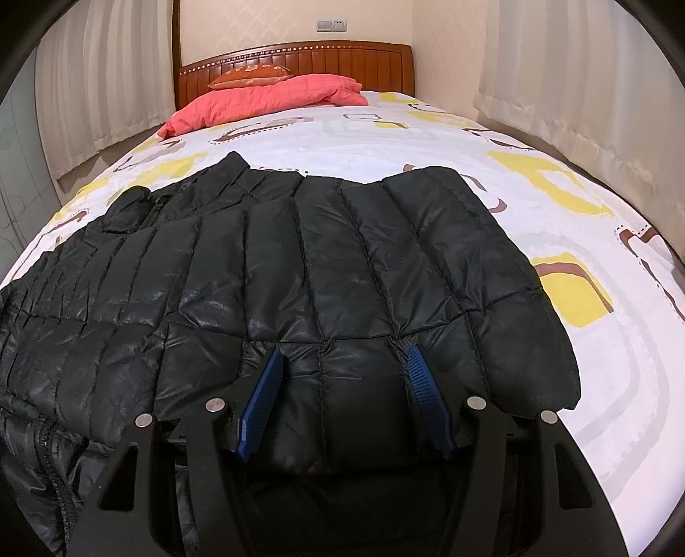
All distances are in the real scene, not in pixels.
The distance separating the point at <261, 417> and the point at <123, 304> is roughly 0.118 metres.
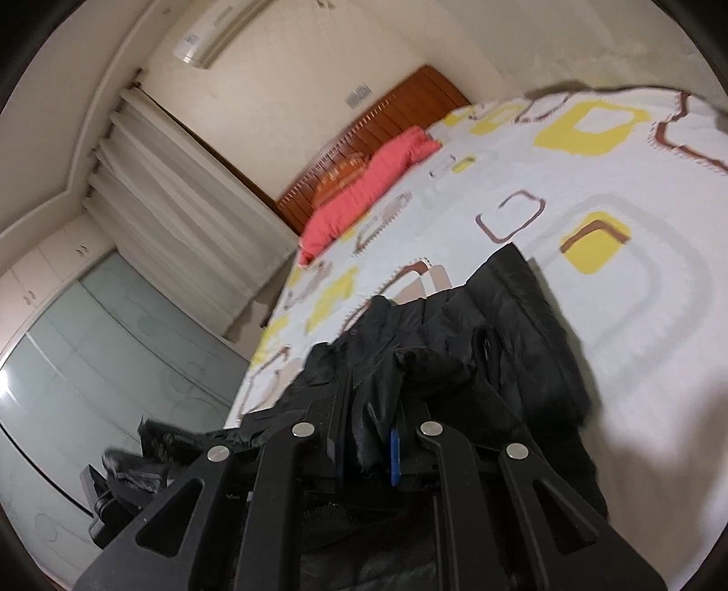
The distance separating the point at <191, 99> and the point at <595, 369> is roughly 2.311 metres.
